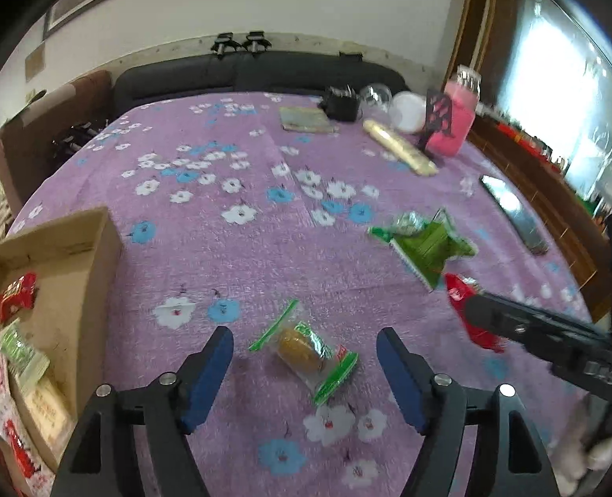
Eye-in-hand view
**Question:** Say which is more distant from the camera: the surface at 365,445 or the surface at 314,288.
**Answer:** The farther one is the surface at 314,288.

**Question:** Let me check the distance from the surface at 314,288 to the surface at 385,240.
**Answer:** It's about 3.2 inches.

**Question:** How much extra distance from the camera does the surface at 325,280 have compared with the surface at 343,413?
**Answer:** by 2.2 inches

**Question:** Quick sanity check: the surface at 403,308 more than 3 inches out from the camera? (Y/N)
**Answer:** Y

